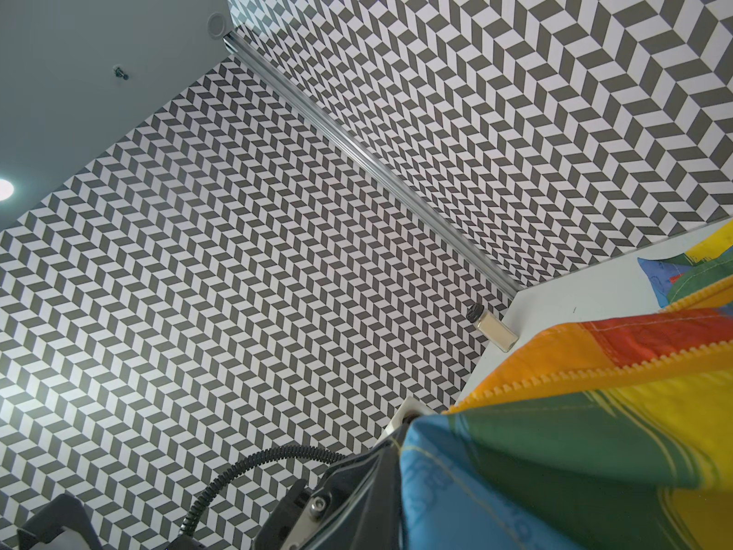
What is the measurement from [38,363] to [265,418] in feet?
1.347

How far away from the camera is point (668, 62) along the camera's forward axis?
0.319m

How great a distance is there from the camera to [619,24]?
325mm

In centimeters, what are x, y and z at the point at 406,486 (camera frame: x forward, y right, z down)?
(6.9, 0.9, 4.6)

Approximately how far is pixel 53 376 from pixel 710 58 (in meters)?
1.063

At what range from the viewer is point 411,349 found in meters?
0.766

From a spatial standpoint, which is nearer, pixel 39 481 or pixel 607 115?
pixel 607 115

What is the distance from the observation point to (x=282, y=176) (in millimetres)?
791

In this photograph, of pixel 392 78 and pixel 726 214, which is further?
pixel 392 78

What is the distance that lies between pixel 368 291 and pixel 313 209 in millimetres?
236

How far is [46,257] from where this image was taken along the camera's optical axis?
2.160 ft

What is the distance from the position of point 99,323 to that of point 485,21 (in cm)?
82.8

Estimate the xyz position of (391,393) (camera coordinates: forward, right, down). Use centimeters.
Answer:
(73.3, 6.4, 27.6)

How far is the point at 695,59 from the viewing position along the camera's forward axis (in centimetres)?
30.4

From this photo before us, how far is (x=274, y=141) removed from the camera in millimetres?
805

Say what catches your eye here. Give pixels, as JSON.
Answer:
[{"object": "blue hem", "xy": [432, 471]}]

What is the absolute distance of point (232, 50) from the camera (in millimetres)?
803

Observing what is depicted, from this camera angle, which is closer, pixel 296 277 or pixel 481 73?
pixel 481 73
